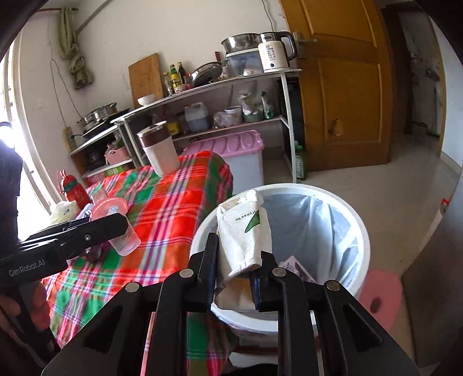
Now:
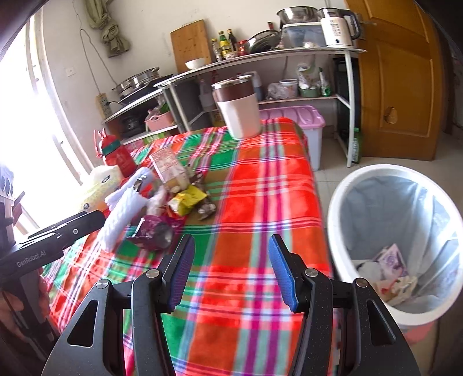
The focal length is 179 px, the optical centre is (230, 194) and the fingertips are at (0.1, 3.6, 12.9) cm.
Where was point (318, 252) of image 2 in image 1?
[179, 261]
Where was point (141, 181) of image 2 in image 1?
[87, 214]
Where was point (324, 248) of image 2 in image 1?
[186, 258]
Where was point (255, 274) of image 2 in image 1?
[141, 274]
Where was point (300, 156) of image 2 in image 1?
[197, 188]
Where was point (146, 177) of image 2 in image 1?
[90, 211]
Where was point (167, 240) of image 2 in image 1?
[99, 254]
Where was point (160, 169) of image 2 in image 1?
[97, 206]
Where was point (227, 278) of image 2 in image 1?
[126, 276]
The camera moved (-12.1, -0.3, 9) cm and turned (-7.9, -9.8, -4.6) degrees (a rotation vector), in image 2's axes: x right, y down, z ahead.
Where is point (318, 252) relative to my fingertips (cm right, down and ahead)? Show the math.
Match in image 1: (179, 261)
Lens distortion: too large to triangulate
Depth ≈ 15.4 cm
Right of the camera ≈ 8.7 cm
Down from the camera ≈ 5.7 cm
From the fingertips = (right, down, depth) − fingertips = (8.7, 5.7, 15.4) − (0.1, 3.6, 12.9) = (8.6, 2.1, 2.5) cm
Would closing now pinch that exact spot? no
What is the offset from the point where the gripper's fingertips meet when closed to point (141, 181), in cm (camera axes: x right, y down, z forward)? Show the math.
Match in image 1: (87, 214)
Lens distortion: too large to triangulate
Depth ≈ 27.8 cm
Right of the camera ≈ -15.1 cm
Down from the camera ≈ -2.3 cm
From the fingertips = (right, down, depth) − fingertips = (-15.1, -2.3, 27.8) − (0.1, 3.6, 12.9) = (-15.2, -5.9, 14.9) cm
Would closing now pinch that exact spot? no
